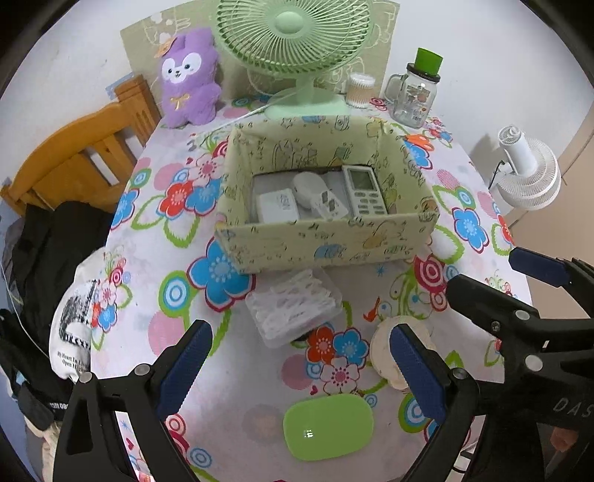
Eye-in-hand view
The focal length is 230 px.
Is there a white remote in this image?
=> yes
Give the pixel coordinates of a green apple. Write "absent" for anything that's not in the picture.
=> absent
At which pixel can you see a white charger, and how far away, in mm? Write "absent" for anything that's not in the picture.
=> x=276, y=207, 251 millimeters
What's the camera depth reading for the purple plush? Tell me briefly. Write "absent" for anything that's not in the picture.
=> 293 millimeters from the camera.
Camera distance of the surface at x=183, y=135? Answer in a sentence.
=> The surface at x=183, y=135 sits about 375 millimeters away.
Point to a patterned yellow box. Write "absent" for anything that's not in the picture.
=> x=326, y=244
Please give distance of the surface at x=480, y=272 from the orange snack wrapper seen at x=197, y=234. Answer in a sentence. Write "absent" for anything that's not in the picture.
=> absent
